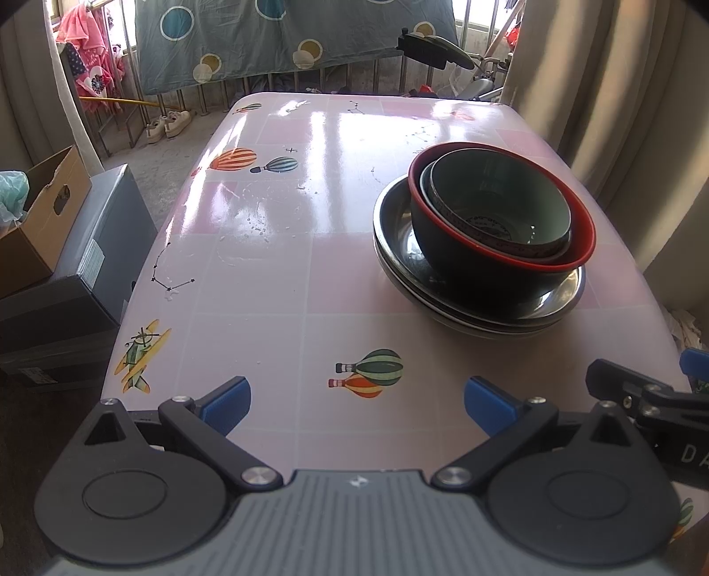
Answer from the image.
how far the red-rimmed bowl @ (572, 262) from the spot at (229, 57)
=> about 2009 millimetres
Estimate the distance between the camera and the pink tabletop @ (275, 275).
=> about 310 millimetres
Estimate the distance between the camera and the green bowl @ (501, 200).
=> about 278 millimetres
Between the steel plate @ (559, 297) and the spot at (173, 180), what's closest to the camera?
=> the steel plate @ (559, 297)
Tell me how far it is between the green bowl @ (501, 200) and the pink tabletop @ (275, 275).
=> about 226 millimetres
Is it the spot at (531, 101) or the red-rimmed bowl @ (572, 262) that's farther from the camera?
=> the spot at (531, 101)
Please verify whether the lens is less than 400 millimetres from the spot at (527, 120). (yes/no)
=> no
